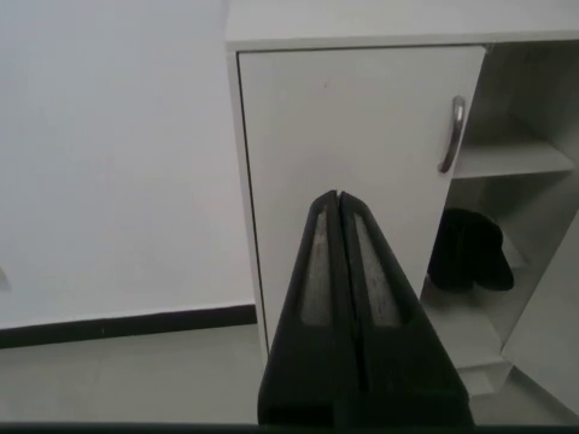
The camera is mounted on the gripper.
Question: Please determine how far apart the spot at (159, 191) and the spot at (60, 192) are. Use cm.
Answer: 20.1 cm

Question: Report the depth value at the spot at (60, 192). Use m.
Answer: 0.843 m

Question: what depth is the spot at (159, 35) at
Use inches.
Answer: 26.8 in

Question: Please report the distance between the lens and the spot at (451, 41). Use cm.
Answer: 40.7 cm

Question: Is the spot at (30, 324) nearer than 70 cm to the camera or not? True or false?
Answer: False

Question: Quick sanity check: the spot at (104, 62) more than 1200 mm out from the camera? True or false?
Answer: False

